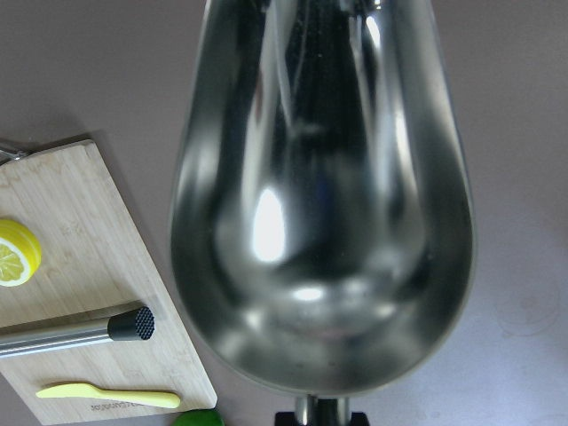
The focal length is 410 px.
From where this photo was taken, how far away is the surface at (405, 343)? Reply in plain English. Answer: Depth: 0.097 meters.
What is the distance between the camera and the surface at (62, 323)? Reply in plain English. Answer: 0.434 meters, roughly.
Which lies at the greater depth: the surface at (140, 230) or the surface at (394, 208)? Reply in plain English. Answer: the surface at (140, 230)
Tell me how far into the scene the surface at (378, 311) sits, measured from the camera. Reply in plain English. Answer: 0.096 meters from the camera.
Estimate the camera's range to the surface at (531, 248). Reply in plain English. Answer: About 0.375 meters.
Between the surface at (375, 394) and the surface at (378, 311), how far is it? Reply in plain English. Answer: The distance is about 0.430 meters.
